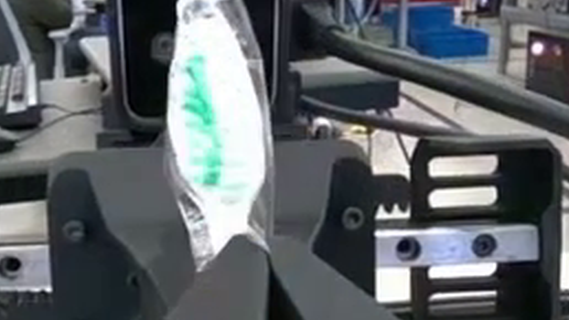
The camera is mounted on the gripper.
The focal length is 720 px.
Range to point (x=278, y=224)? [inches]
6.3

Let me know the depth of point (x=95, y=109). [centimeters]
109.1

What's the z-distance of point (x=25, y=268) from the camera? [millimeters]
178

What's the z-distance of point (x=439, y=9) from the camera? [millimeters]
5352

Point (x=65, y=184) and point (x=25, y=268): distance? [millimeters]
30

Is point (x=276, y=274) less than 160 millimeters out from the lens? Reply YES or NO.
YES.

